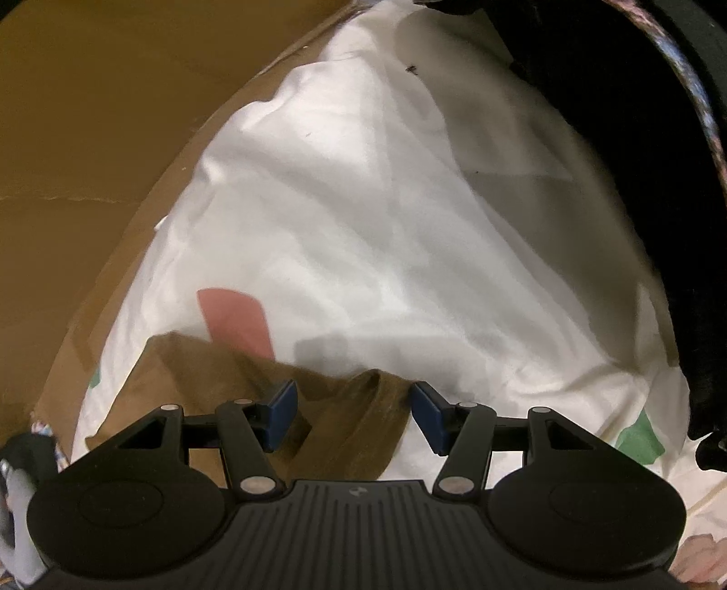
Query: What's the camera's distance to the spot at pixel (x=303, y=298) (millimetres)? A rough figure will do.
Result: About 159 mm.
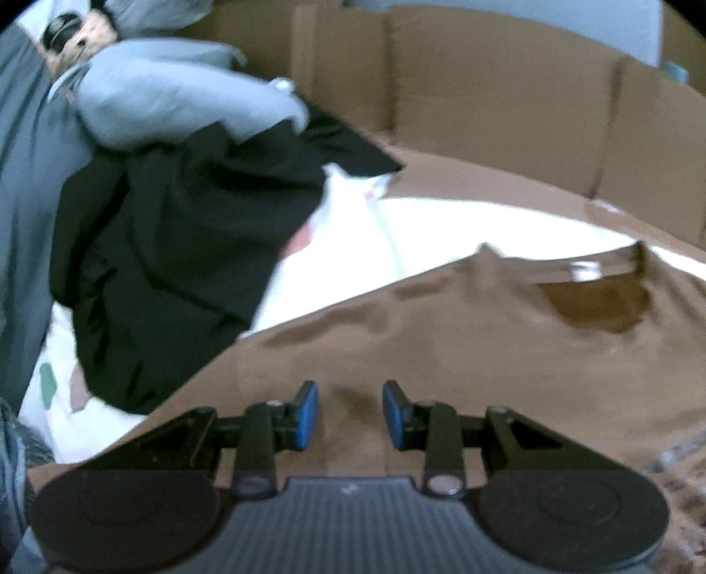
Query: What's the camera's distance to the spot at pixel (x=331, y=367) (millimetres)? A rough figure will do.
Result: About 190 mm.
